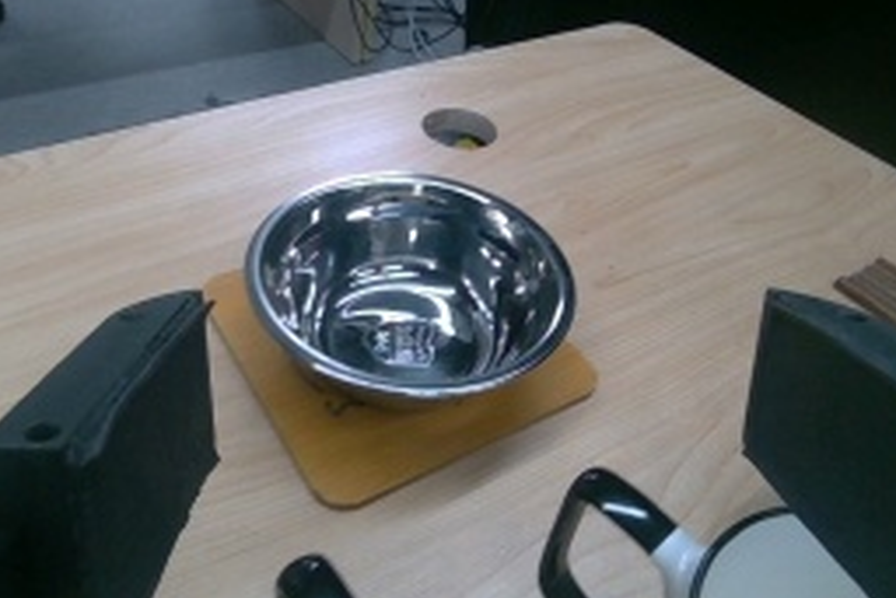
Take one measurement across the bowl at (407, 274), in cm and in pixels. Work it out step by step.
True size ~ 13.0 cm
Edges: (250, 290), (572, 290)
Apparent size = 572 - 250 = 322 px
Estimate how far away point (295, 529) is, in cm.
27.7
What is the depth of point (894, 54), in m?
1.181
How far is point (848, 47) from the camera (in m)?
1.235
